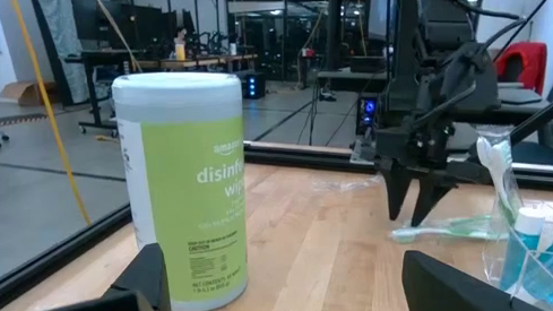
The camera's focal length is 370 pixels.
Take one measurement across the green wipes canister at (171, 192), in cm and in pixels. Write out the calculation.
Actual span ≈ 9.7 cm
Edge pixels: (129, 195), (243, 189)
Span in pixels = √((243 − 129)² + (195 − 189)²) = 114 px
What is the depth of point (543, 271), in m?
0.309
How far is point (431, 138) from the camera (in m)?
0.447
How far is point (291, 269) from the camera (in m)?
0.421
